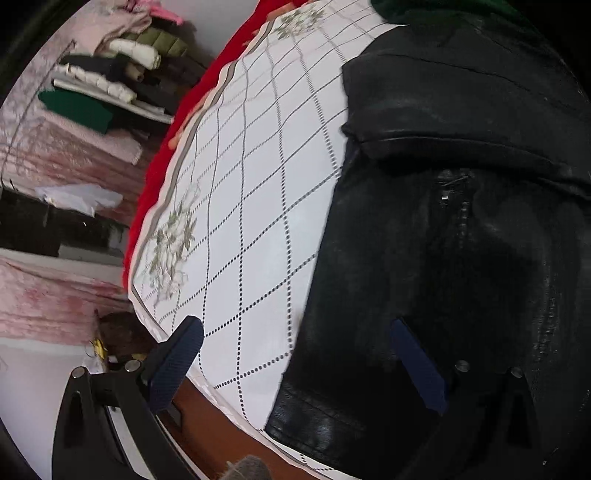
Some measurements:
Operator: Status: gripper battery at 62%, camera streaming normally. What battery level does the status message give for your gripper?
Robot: 62%
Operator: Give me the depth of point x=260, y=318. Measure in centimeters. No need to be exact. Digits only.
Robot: 19
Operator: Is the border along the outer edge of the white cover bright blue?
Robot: No, it's red.
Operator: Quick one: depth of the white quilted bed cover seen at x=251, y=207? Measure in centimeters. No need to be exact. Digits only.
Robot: 24
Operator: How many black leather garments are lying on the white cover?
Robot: One
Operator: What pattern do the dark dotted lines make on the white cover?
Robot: They cross each other to form a grid of diamond-like shapes.
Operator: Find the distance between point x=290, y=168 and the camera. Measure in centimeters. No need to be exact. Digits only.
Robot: 22
